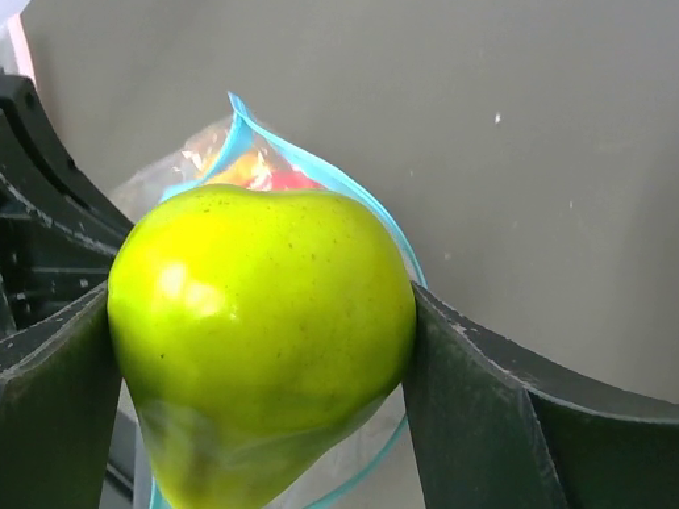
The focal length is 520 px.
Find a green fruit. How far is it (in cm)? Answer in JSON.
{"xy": [261, 308], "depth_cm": 10.2}
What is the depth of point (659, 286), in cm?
28.0
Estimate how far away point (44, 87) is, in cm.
56.1
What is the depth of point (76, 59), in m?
0.559
